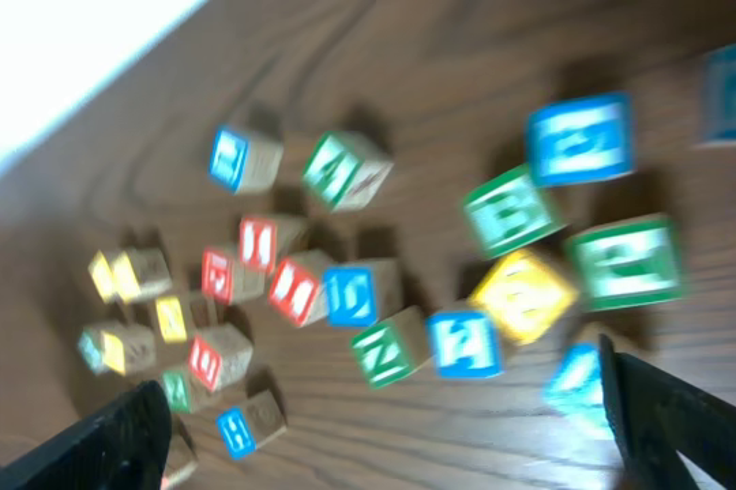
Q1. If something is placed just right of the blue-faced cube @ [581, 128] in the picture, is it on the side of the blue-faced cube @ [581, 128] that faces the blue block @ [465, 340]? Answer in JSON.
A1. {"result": "no"}

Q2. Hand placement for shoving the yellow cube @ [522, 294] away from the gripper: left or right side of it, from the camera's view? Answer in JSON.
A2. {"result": "left"}

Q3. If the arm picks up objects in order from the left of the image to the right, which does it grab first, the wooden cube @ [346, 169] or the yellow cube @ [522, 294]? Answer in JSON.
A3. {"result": "the wooden cube"}

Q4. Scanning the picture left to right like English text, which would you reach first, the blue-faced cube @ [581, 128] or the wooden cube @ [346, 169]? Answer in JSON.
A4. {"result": "the wooden cube"}

